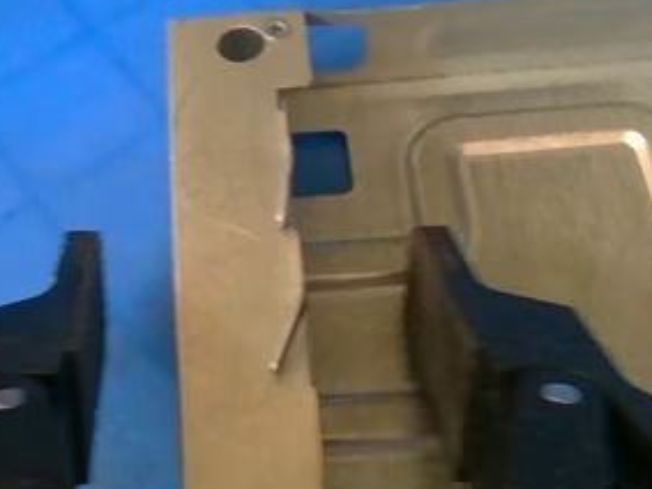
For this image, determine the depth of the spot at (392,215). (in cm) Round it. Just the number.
20
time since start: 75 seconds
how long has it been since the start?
75 seconds
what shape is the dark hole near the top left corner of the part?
it's round, maybe slightly oval from this angle.
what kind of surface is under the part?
it's a bright blue surface with some faint darker lines on it.
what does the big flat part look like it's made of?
it looks like it's made of metal.
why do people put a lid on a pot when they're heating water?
the lid keeps heat and steam in, so the water boils faster.
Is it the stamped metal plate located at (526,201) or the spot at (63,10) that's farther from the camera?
spot at (63,10)
